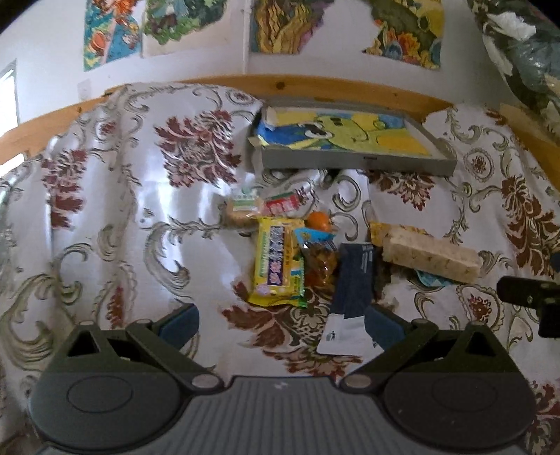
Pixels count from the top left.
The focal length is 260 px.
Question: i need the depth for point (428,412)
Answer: 4.2cm.

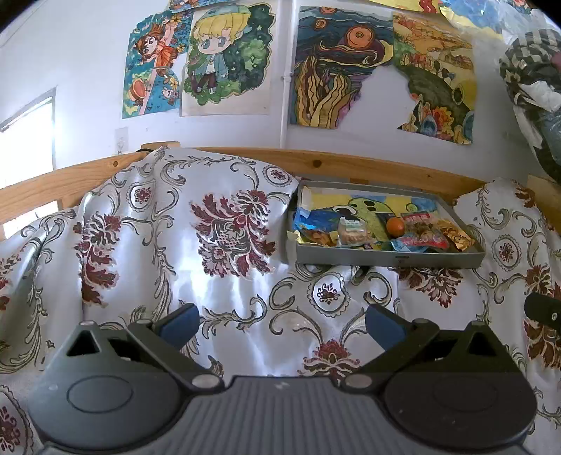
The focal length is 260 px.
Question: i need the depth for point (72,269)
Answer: 23.0cm.

